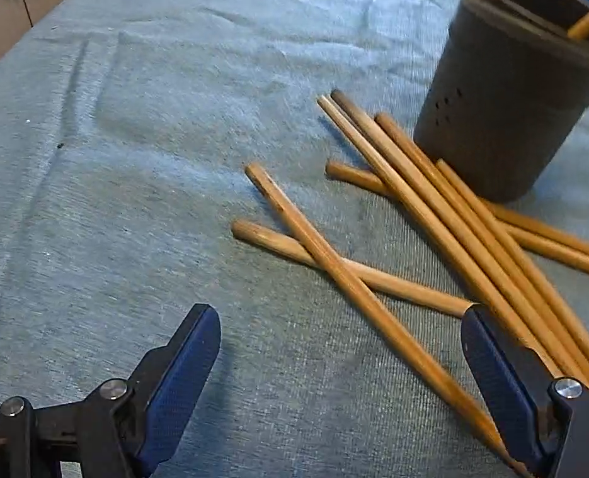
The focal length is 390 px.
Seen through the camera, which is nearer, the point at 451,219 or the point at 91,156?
the point at 451,219

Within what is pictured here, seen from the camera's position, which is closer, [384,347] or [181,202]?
[384,347]

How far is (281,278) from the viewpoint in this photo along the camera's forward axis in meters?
0.159

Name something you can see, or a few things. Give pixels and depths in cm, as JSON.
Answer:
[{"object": "table", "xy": [92, 165], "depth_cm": 18.2}, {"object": "dark holder", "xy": [518, 83], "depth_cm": 12.3}, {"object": "loose chopsticks", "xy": [445, 241], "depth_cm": 15.7}]

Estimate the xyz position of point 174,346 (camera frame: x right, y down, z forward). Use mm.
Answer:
(-32, 29, 97)

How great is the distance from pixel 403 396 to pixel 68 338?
138 millimetres

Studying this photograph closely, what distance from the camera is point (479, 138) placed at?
15.4 centimetres

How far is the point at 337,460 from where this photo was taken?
4.94 inches

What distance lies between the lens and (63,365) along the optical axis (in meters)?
0.135

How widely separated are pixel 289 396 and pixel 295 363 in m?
0.013

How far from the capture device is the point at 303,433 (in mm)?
130

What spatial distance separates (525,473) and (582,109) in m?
0.160

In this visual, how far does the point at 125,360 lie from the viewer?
0.139 meters

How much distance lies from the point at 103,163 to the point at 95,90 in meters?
0.067

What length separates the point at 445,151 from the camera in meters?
0.174

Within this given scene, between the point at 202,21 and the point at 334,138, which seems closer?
the point at 334,138

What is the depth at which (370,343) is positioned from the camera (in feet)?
0.484

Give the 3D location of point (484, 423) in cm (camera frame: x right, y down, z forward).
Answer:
(7.2, 7.5, 12.6)
